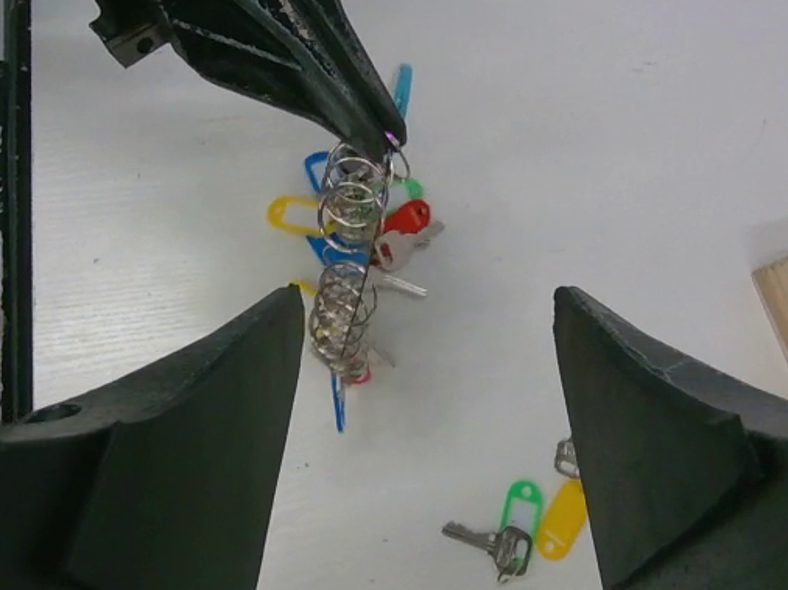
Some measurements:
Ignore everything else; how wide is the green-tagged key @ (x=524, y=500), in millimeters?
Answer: 22 mm
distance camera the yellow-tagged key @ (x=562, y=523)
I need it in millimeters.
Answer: 356 mm
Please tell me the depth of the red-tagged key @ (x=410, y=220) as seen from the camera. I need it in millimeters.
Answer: 404 mm
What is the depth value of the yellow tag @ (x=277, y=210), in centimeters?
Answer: 39 cm
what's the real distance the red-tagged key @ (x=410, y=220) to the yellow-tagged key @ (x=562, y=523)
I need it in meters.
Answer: 0.21 m
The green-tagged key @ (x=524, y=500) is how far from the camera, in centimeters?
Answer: 36 cm
